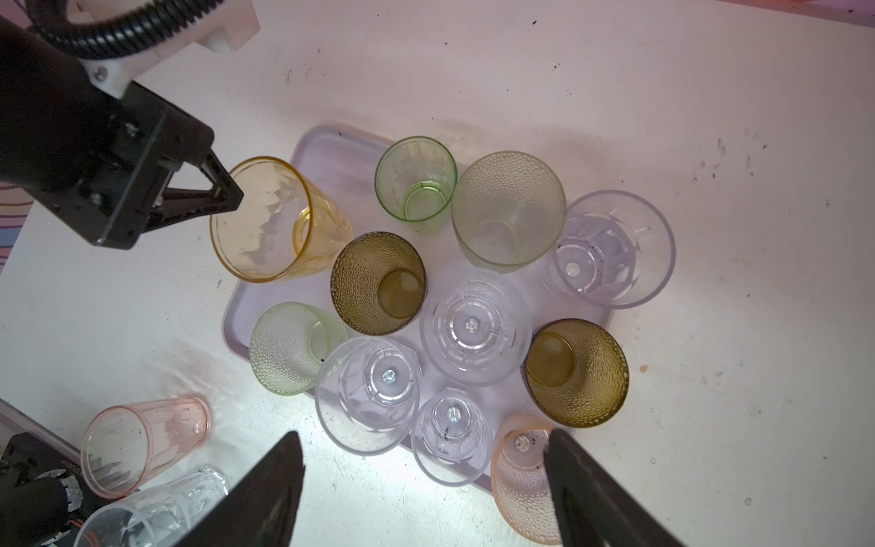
offset fingertips→the tray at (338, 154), gripper frame, all three axes
(in cm) Round it.
11 left, 4 up, 33 forward
